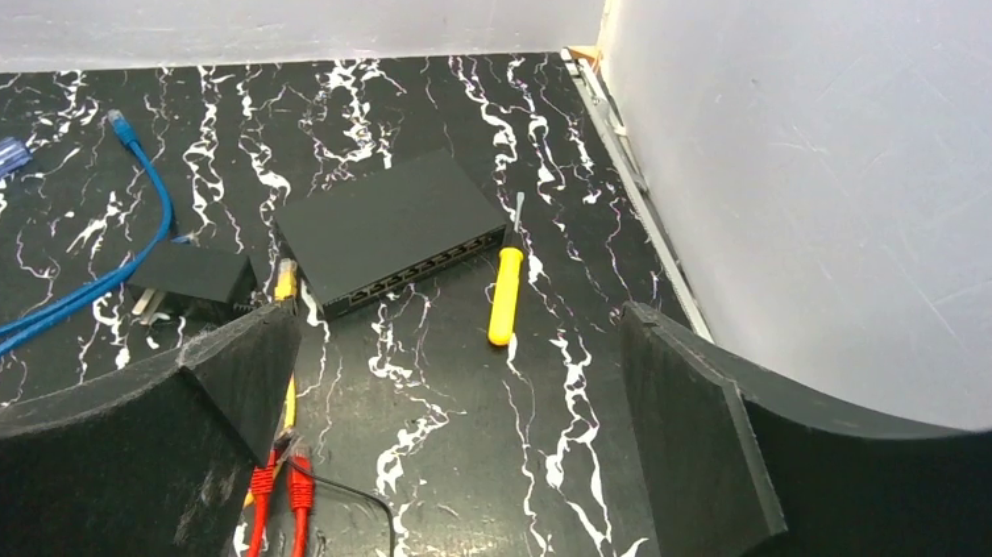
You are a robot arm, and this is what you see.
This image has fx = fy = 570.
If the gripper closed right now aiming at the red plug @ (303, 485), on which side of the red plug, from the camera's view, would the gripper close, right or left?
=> Right
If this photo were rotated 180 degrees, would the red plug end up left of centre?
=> No
